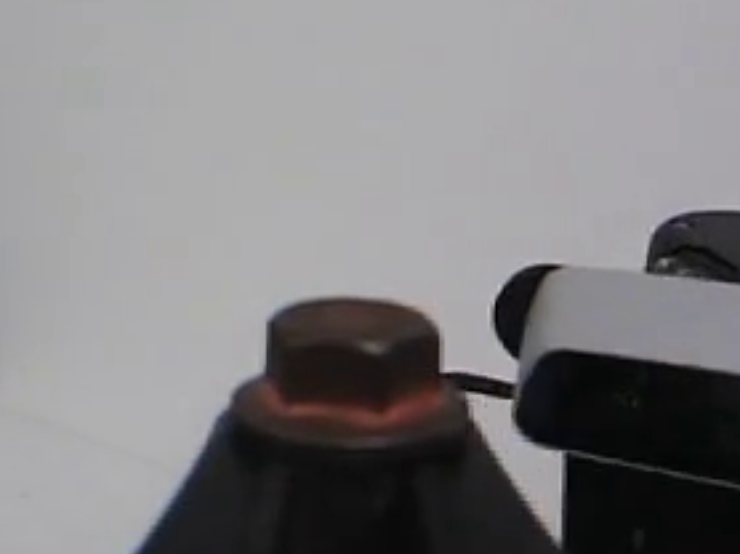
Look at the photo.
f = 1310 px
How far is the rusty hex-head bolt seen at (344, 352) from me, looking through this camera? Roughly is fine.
approx. 0.10 metres
